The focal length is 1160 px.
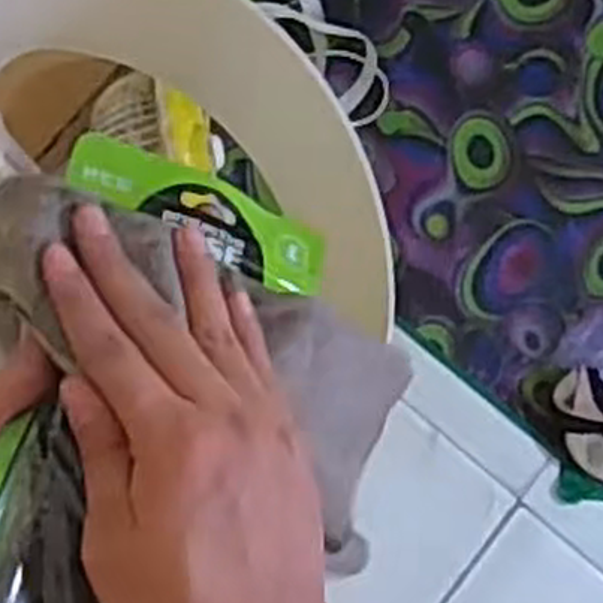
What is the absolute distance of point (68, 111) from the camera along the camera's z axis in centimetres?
134.2

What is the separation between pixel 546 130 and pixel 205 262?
3.905 ft

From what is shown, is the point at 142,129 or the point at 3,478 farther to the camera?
the point at 142,129

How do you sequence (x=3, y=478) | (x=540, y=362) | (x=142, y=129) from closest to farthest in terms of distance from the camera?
(x=3, y=478) < (x=142, y=129) < (x=540, y=362)

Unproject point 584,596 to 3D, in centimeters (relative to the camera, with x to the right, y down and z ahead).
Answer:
(34.4, 35.9, 141.4)

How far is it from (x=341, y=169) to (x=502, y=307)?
29.60 inches

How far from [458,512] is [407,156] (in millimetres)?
452

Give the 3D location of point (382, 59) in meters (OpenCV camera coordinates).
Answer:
(0.105, -0.316, 1.522)

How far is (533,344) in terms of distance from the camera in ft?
4.83

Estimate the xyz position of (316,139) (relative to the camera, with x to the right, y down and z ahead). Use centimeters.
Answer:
(1.0, -10.6, 76.5)

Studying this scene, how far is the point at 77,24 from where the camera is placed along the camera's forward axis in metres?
0.80

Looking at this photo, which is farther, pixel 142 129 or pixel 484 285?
pixel 484 285

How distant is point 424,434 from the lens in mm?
1408

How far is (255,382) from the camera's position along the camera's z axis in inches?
16.16

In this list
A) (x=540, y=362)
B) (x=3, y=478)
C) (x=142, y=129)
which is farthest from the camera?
(x=540, y=362)

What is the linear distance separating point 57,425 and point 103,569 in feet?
0.19

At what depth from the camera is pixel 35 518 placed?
0.38m

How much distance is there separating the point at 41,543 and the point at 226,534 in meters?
0.06

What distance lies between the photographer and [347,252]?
2.508 ft

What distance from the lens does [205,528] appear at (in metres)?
0.36

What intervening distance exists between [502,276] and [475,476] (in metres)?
0.26

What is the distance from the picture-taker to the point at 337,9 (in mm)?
1531
